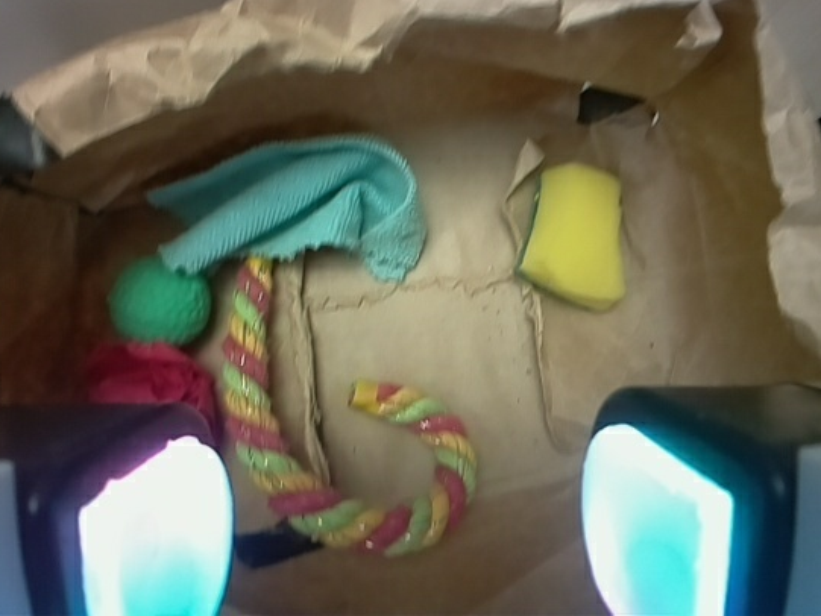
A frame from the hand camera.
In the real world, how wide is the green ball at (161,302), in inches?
About 1.6in.
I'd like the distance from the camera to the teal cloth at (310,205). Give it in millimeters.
About 219mm.
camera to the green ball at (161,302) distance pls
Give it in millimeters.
About 200mm.
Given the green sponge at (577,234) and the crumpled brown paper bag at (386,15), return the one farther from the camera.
The green sponge.
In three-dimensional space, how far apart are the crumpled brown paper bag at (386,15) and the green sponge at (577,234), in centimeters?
About 12.2cm.
